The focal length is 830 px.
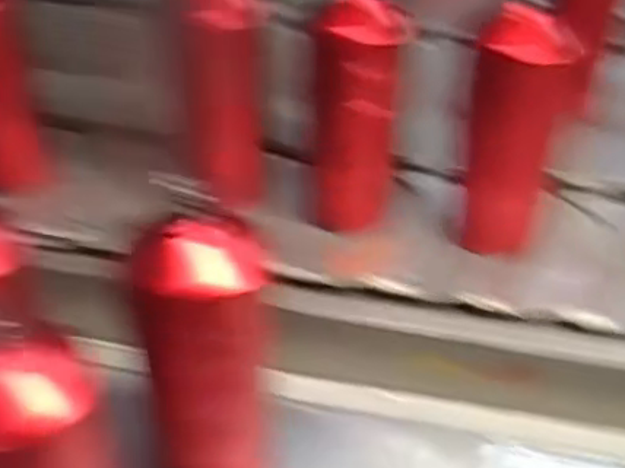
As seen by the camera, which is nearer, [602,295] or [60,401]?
[60,401]

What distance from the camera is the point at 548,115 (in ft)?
1.99

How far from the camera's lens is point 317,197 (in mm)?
704

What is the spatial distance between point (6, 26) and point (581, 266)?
20.56 inches

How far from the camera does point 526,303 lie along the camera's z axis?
62.8 cm

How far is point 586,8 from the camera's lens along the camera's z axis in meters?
0.80

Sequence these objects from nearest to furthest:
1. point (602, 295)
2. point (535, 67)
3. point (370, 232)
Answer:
point (535, 67)
point (602, 295)
point (370, 232)

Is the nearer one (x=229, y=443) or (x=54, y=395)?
(x=54, y=395)

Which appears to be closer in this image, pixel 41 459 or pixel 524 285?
pixel 41 459

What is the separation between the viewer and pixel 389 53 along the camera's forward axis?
0.63 meters

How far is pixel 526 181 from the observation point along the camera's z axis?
652 mm

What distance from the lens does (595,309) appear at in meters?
0.62

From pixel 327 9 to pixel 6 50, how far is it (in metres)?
0.29

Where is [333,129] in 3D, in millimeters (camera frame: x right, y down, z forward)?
(17, -83, 667)

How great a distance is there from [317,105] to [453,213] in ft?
0.48

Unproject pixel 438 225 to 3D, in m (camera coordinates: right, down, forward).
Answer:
(0.110, -0.007, 0.718)

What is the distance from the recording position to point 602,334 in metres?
0.60

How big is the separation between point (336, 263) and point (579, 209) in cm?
22.4

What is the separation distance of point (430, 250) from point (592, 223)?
143 mm

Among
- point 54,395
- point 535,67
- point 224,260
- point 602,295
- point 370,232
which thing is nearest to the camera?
point 54,395

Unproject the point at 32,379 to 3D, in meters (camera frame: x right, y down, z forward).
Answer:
(-0.122, 0.064, 0.359)

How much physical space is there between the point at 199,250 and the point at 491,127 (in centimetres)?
29.0

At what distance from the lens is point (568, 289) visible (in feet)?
2.11
